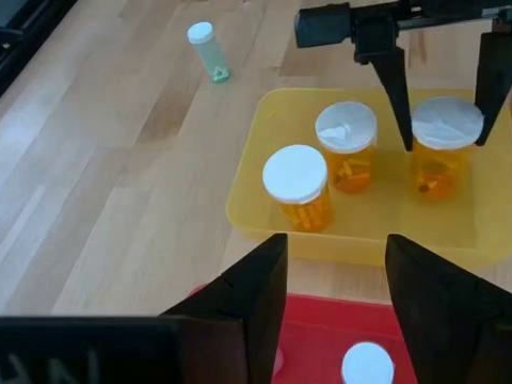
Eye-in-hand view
<question>how much to nudge the hand left or right for the bottle at <201, 32>
(Unit: cm)</question>
<answer>11.8cm left</answer>
<question>Would you say the yellow bin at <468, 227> is less than 10cm from the gripper's fingertips? Reply YES or NO.</question>
<answer>NO</answer>
<question>How far is the bottle at <201, 32> beyond where the jaws currently end, along the gripper axis, in cm?</question>
<answer>About 29.0cm</answer>
